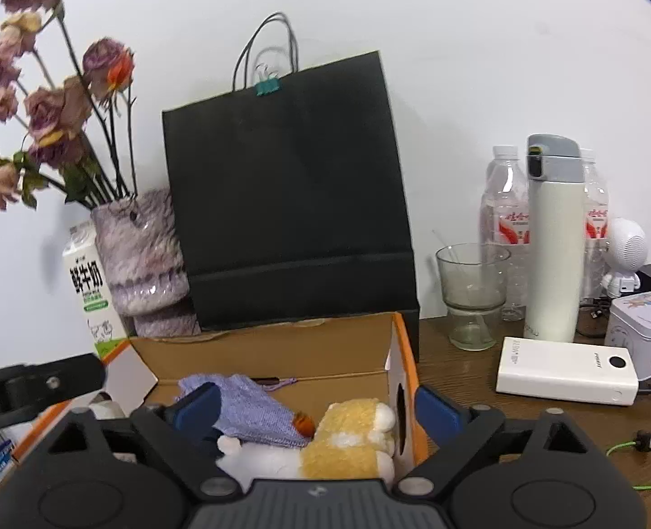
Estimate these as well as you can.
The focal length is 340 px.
<question>Of the two, point (391, 207) and the yellow-and-white plush toy at (344, 442), which one is farther back? Use a full sentence.</question>
<answer>Measured from the camera, the farther of point (391, 207) and the yellow-and-white plush toy at (344, 442) is point (391, 207).</answer>
<question>Of the two, point (283, 136) and the white power bank at (566, 370), which one is farther back? Use a full sentence.</question>
<answer>Measured from the camera, the farther of point (283, 136) and the white power bank at (566, 370) is point (283, 136).</answer>
<question>Of the two, the white flask at (553, 244) and point (274, 169), which one is farther back? Use a full sentence.</question>
<answer>Measured from the camera, the farther of the white flask at (553, 244) and point (274, 169) is point (274, 169).</answer>
<question>Of the two, point (491, 384) and point (428, 362), which one is farther back? Use a full sentence.</question>
<answer>Measured from the camera, the farther of point (491, 384) and point (428, 362) is point (428, 362).</answer>
<question>Give me the direct distance from point (302, 274) to point (391, 207). I need it in cm. Use a full sentence.</question>
<answer>The straight-line distance between point (302, 274) and point (391, 207) is 11.7 centimeters.</answer>
<question>distance camera point (291, 40)
I need it in cm. Use a full sentence.</question>
<answer>The z-distance from the camera to point (291, 40) is 38.4 centimeters.</answer>
